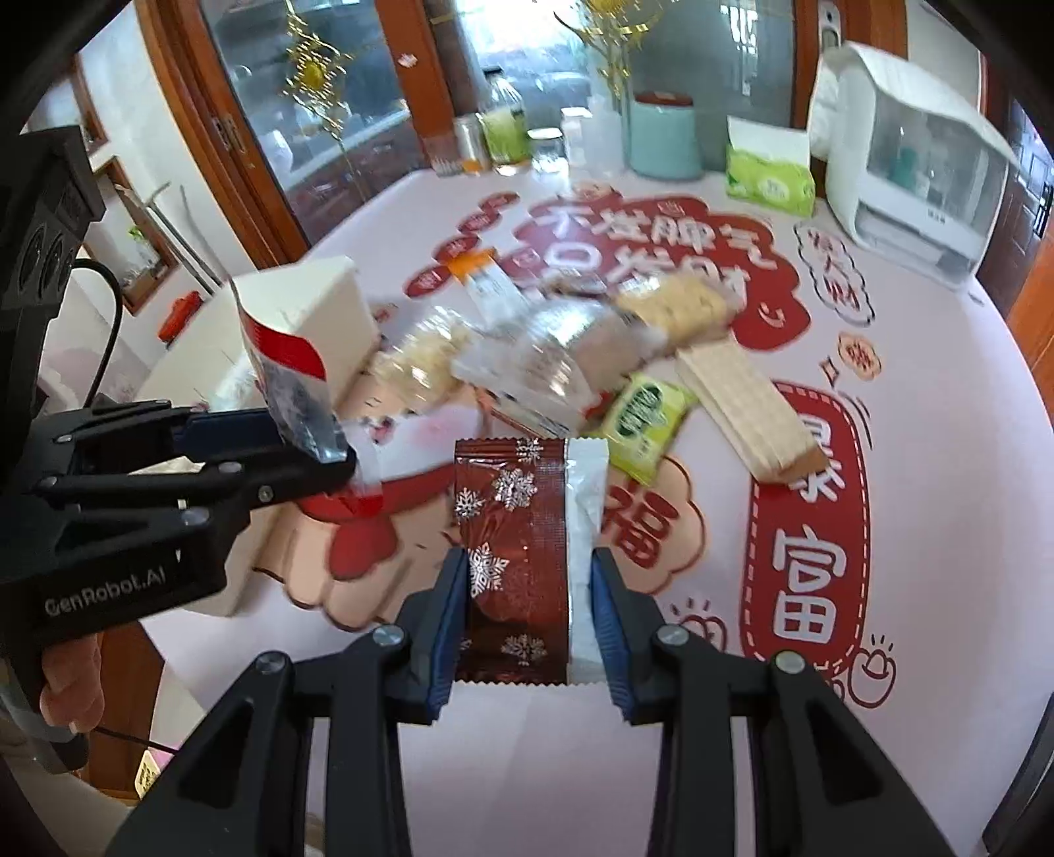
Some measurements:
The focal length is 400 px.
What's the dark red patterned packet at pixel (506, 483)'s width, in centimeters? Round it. Around 3 centimeters
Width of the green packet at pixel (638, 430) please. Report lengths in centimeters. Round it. Around 4 centimeters
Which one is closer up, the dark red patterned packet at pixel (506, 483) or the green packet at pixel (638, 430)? The dark red patterned packet
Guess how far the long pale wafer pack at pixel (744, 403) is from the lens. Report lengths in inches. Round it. Around 10 inches
